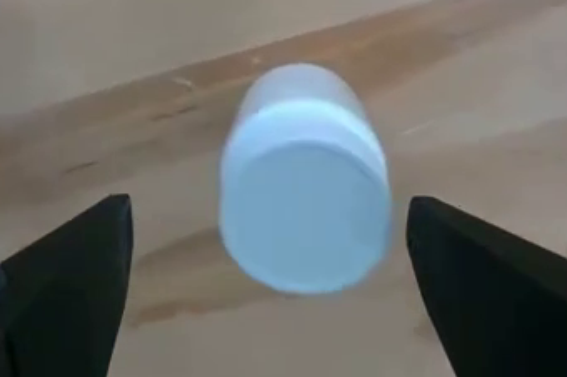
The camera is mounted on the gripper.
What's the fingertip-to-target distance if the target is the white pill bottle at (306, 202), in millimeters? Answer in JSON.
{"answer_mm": 9}

